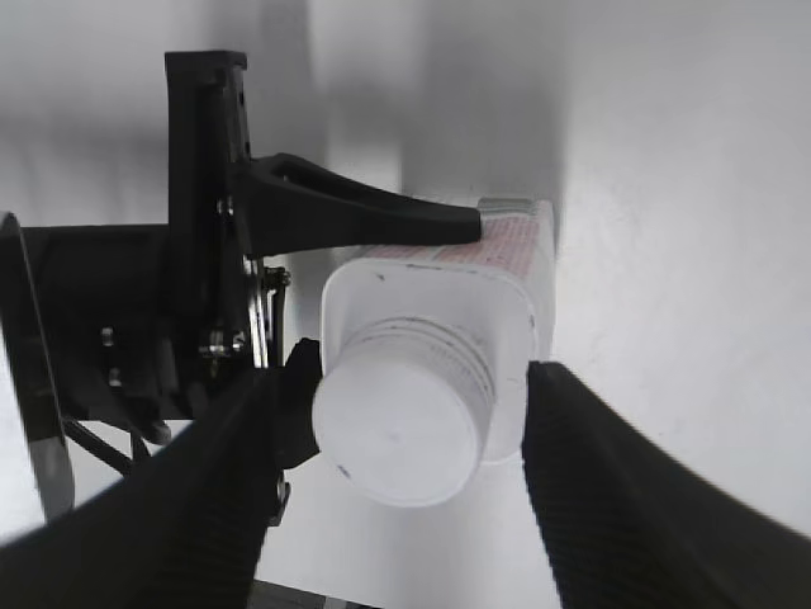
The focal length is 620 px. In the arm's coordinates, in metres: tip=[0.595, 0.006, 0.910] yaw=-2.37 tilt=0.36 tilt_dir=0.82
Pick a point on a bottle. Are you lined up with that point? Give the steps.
Bottle: pixel (432, 330)
Where the gripper would land: (420, 379)
Error right in the picture ≈ -0.002 m
Error up in the picture ≈ 0.004 m
Picture right, in the arm's axes = (cos(yaw), sin(yaw)) = (cos(-2.37), sin(-2.37)) = (-0.717, -0.697)
Picture up, in the arm's axes = (-sin(yaw), cos(yaw)) = (0.697, -0.717)
Move = error right × picture right + error up × picture up = -0.002 × (-0.717, -0.697) + 0.004 × (0.697, -0.717) = (0.004, -0.001) m
Goal = tip + move = (0.595, 0.006) + (0.004, -0.001) = (0.599, 0.005) m
Distance to move = √(0.004² + (-0.001)²) = 0.004 m
Lined up (within 0.02 m)? 0.004 < 0.02, so yes
